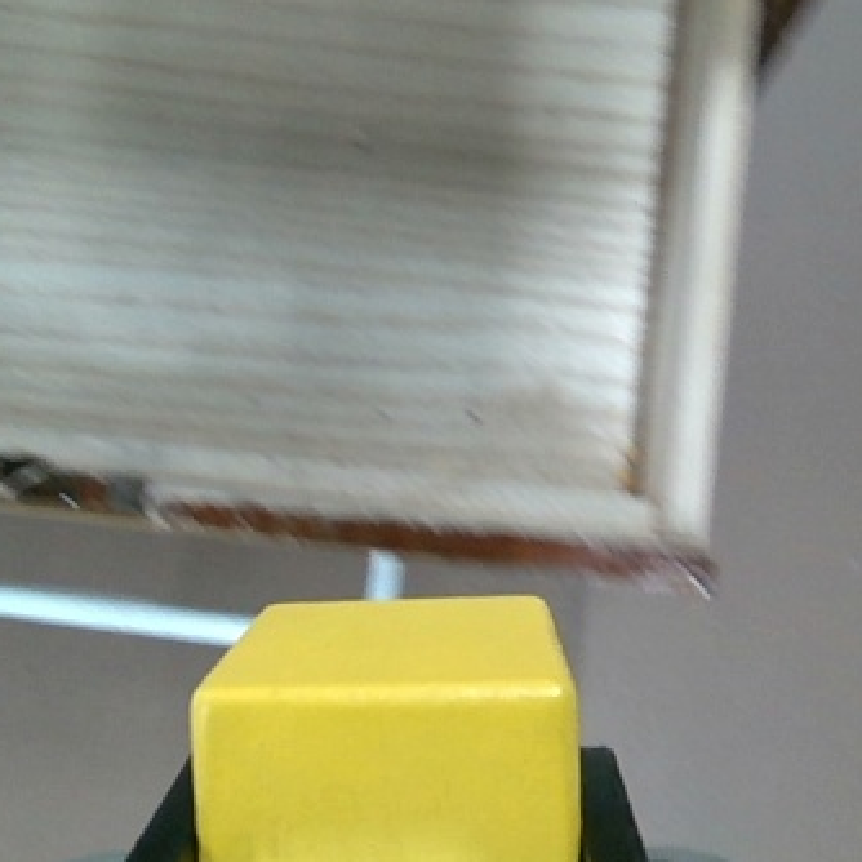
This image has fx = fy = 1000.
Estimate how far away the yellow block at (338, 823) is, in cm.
13.1
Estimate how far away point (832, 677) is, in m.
0.414
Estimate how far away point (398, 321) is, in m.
0.316
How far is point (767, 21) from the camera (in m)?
0.277
